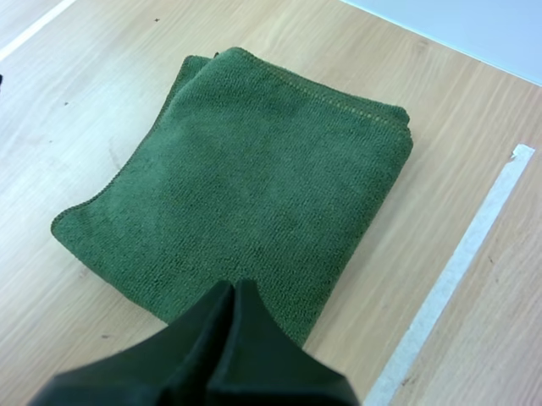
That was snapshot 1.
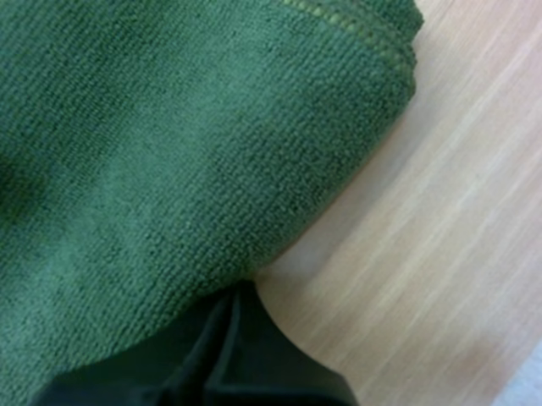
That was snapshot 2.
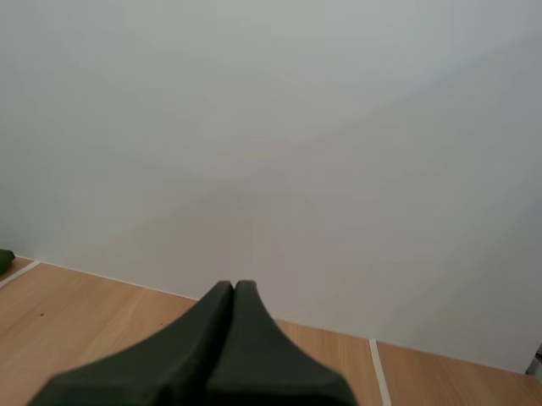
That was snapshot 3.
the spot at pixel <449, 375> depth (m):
0.510
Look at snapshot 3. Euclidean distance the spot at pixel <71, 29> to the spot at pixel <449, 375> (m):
0.752
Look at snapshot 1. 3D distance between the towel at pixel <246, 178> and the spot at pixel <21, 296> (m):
0.183
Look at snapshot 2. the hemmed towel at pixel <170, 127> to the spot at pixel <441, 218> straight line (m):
0.093
